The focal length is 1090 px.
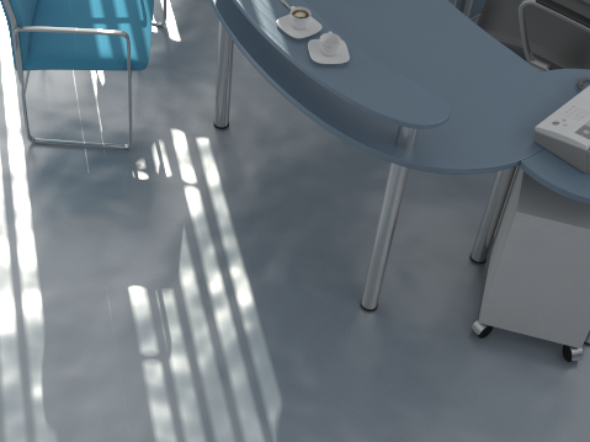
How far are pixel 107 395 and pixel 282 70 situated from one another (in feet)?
3.81

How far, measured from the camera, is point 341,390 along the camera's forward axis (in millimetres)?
3528

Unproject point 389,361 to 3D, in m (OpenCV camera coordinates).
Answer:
(0.32, 0.47, 3.63)

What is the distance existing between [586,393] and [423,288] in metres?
0.66

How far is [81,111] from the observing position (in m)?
4.36

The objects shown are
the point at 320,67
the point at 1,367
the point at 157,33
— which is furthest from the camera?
the point at 157,33

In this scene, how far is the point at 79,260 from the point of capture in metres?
3.81

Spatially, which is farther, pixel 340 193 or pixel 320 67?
pixel 340 193

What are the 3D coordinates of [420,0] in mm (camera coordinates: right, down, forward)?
(429, -753, 3771)

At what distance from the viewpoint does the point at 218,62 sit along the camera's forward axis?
4138 mm

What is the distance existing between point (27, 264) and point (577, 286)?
1849 mm

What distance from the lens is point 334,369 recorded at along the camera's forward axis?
3583mm

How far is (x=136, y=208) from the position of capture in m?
4.02

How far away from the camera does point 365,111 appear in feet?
10.3

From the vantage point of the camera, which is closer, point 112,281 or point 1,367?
point 1,367

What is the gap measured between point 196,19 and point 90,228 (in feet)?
4.41

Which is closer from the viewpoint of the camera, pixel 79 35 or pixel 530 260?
pixel 530 260

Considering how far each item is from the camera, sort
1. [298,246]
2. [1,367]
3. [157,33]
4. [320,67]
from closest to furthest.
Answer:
[320,67] < [1,367] < [298,246] < [157,33]

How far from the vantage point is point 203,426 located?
3383 millimetres

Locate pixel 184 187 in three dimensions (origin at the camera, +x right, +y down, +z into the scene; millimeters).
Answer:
(-417, -124, 4114)

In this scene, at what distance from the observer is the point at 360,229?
4.04 metres

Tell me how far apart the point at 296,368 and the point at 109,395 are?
0.61 meters

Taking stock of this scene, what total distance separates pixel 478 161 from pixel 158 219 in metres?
1.30
